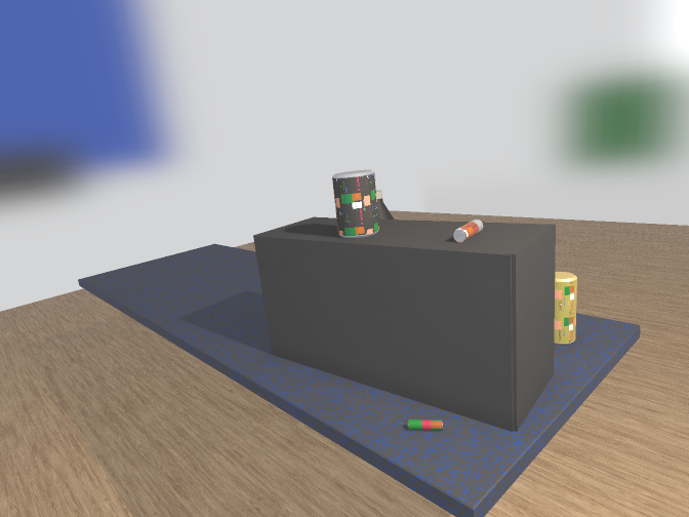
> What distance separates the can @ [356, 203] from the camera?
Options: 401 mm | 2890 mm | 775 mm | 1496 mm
775 mm
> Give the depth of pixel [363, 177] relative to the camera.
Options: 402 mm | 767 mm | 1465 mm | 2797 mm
767 mm
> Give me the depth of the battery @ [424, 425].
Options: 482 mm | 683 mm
683 mm
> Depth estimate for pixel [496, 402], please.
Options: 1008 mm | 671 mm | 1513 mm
671 mm
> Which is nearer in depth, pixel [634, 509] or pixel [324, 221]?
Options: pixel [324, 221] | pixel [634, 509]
pixel [324, 221]
